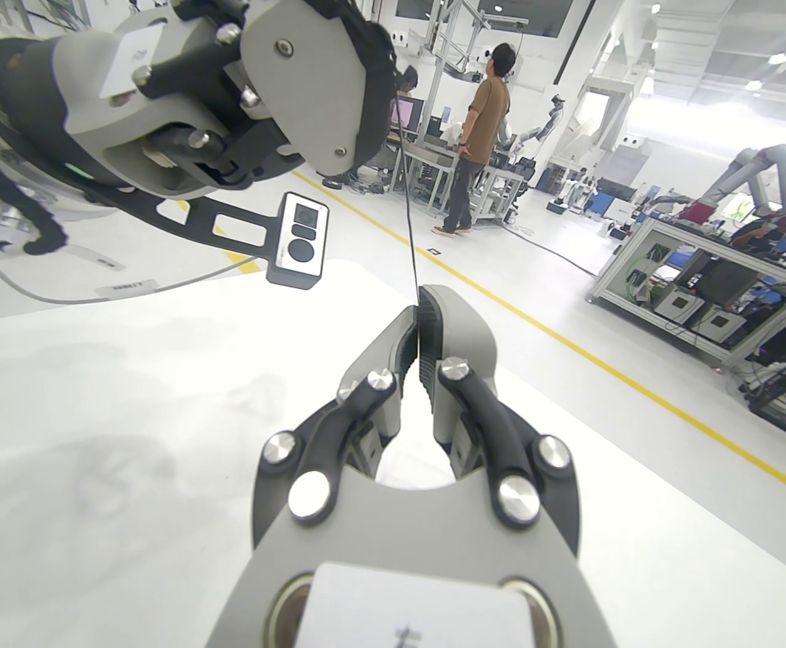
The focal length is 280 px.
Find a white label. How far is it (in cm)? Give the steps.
Location: (353, 606)
Edges: (306, 605), (527, 605)
Span in the image = 527 - 306 = 221 px
Real span ≈ 3.5 cm
Distance from the camera = focal length × real span / span in the image = 280 × 3.5 / 221 = 4.4 cm
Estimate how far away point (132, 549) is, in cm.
19.8
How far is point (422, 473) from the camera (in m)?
0.309
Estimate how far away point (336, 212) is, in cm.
286.8
